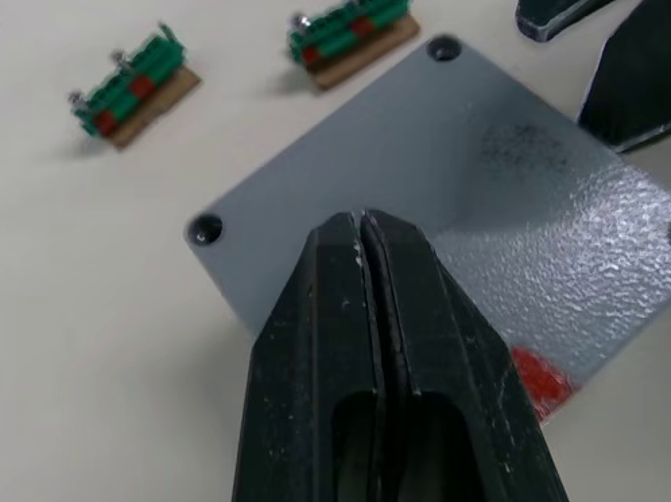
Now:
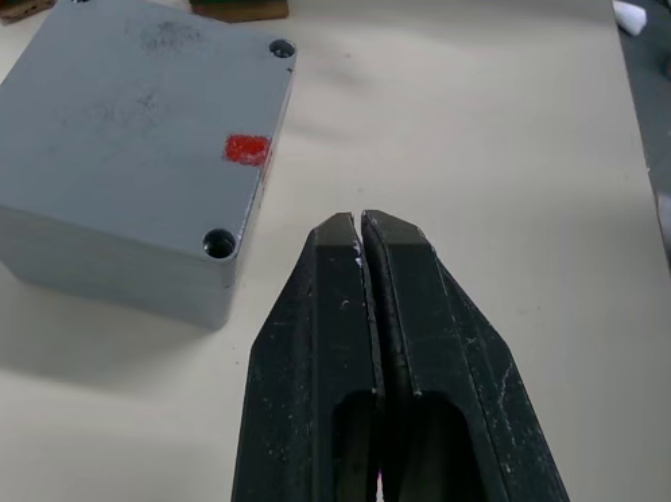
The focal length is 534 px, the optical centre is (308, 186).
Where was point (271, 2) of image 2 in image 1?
[400, 32]
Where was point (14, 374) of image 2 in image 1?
out of view
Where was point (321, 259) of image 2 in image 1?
on the gripper
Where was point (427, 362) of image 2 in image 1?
on the gripper
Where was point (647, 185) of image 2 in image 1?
out of view
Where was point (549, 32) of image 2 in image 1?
out of view
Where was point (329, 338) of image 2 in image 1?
on the gripper
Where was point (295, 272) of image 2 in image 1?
on the gripper
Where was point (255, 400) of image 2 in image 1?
on the gripper
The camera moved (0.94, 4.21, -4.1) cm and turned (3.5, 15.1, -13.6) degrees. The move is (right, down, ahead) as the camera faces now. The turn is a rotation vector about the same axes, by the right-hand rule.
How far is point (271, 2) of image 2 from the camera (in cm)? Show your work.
Match in image 1: (400, 32)
Lens distortion: small
With the camera's turn undone = (400, 32) rotated by (-3.5, -15.1, 13.6) degrees = (288, 78)
Disparity in y = 78 - 2 = 76 px
Pixels from centre = 78 - 186 = -108 px
Depth = (focal length * move down - pixels from centre * move ahead) / disparity = (534 * 4.21 - (-108) * (-4.1)) / 76 = (2248.14 - 442.8) / 76 = 1805.34 / 76 = 23.8 cm
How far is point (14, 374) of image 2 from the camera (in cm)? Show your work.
Match in image 1: out of view, so can't triangulate
Estimated depth ~ 14.2 cm
